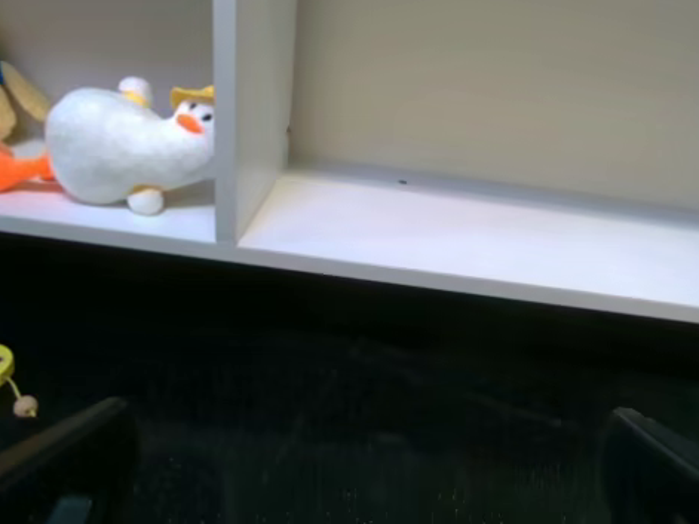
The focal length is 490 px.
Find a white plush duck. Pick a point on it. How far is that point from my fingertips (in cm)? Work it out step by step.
Where the fingertips would meet: pixel (370, 433), depth ≈ 9.7 cm
White plush duck: pixel (125, 153), depth ≈ 30.6 cm
Forward = object depth − fingertip depth = 30.6 − 9.7 = 20.9 cm
Right of the fingertips ≈ -15.4 cm
Down from the fingertips ≈ -10.2 cm
Total distance = √(forward² + right² + down²) = √(20.9² + (-15.4)² + (-10.2)²) = 27.9 cm
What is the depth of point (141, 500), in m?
0.24
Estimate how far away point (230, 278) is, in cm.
43.5
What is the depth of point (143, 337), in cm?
35.3
